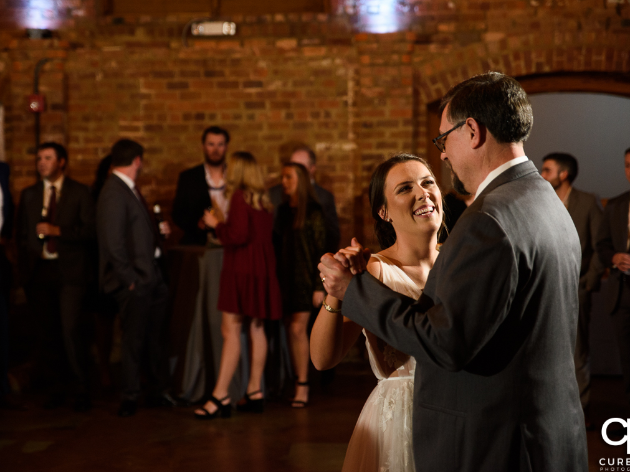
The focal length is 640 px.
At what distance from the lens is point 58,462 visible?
346 cm

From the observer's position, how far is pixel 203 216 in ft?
15.3

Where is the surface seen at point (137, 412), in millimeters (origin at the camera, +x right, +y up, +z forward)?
(-1247, -1241, 4446)

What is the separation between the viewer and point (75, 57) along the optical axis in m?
5.73

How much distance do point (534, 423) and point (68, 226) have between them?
3.99m

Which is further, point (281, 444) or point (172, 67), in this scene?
point (172, 67)

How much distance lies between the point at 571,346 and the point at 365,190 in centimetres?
430

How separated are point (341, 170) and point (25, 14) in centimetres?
318

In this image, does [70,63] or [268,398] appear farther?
[70,63]

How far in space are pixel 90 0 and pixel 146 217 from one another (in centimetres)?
250

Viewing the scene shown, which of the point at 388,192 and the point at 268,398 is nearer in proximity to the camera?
the point at 388,192

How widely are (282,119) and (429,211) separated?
13.2 ft

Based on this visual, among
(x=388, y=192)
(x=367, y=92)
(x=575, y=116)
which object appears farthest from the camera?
(x=575, y=116)

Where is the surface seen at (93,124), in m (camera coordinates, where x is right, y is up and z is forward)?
(-2.02, 1.02, 5.75)

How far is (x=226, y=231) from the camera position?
14.1ft

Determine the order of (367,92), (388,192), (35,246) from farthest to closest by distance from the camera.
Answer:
(367,92)
(35,246)
(388,192)

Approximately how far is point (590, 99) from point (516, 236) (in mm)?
7692

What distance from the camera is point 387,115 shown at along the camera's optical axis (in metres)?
5.70

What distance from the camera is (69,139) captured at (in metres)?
5.76

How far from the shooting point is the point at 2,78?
571cm

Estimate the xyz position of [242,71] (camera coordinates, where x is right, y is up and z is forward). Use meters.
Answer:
(-0.66, 1.49, 5.76)

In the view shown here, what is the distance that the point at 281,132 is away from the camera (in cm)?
577

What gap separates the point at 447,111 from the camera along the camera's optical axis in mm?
1512
